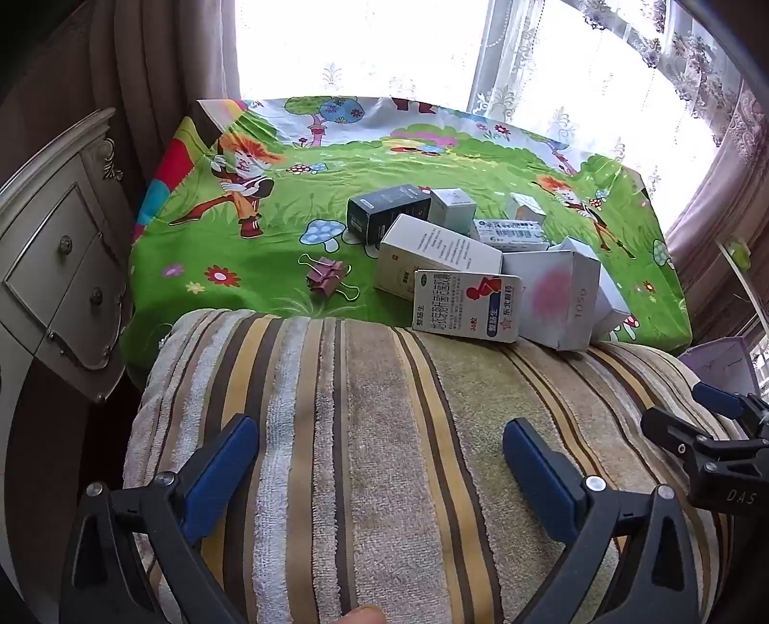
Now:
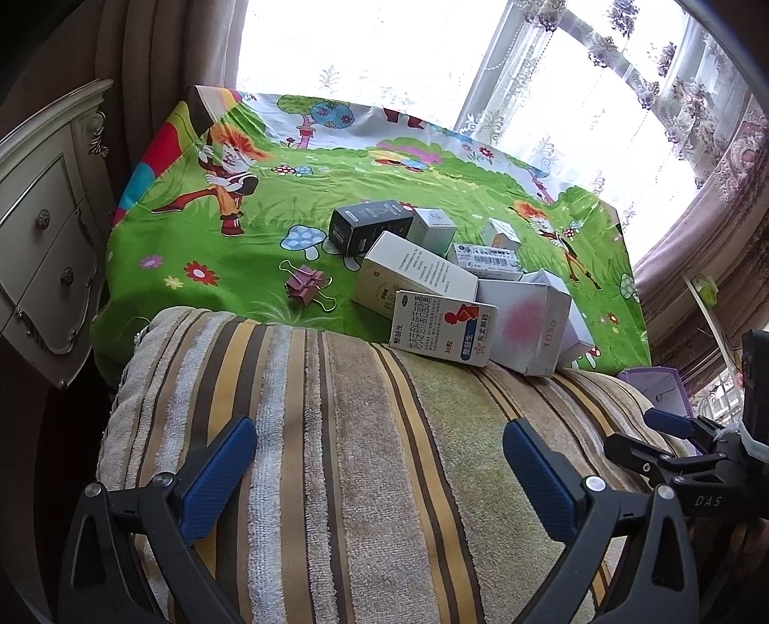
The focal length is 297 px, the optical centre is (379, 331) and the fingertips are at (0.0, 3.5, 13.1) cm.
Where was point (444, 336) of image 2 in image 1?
[468, 313]
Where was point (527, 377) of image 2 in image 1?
[560, 352]
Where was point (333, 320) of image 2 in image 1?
[356, 309]
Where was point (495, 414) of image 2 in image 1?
[525, 392]
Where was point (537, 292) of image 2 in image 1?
[562, 259]
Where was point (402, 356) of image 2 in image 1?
[424, 338]
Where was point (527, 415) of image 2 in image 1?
[562, 392]
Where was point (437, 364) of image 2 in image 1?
[462, 344]
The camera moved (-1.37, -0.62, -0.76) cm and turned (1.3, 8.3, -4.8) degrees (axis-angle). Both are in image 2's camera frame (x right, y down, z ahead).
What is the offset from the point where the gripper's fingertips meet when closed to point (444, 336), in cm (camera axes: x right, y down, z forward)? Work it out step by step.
Same point in image 1: (468, 313)
Lens distortion: small
Corrected for the turn = (468, 313) rotated by (-1.3, -8.3, 4.8) degrees = (424, 326)
Parallax in x = 424 - 444 = -20 px
Pixels from centre = 424 - 379 = 45 px
Depth = (focal length * move right - pixels from centre * move ahead) / parallax = (297 * (-1.37) - 45 * (-0.76)) / (-20) = (-406.89 - (-34.2)) / (-20) = -372.69 / (-20) = 18.6 cm
Right of the camera = (x - centre x) * depth / focal length = (444 - 379) * 18.6 / 297 = 4.1 cm
Down from the camera = (y - centre y) * depth / focal length = (336 - 331) * 18.6 / 297 = 0.3 cm
Offset = (right, down, depth) - fingertips = (4.1, 0.3, 18.6) - (0.0, 3.5, 13.1) = (4.1, -3.2, 5.5) cm
Would closing now pinch that exact spot? no
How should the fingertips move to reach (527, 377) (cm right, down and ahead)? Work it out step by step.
Same point in image 1: (560, 352)
Lens distortion: too large to triangulate
Depth by eye ≈ 19.7 cm
Right of the camera ≈ 10.9 cm
Down from the camera ≈ 3.4 cm
Offset = (right, down, depth) - fingertips = (10.9, 3.4, 19.7) - (0.0, 3.5, 13.1) = (10.9, -0.1, 6.6) cm
Would closing now pinch that exact spot? no
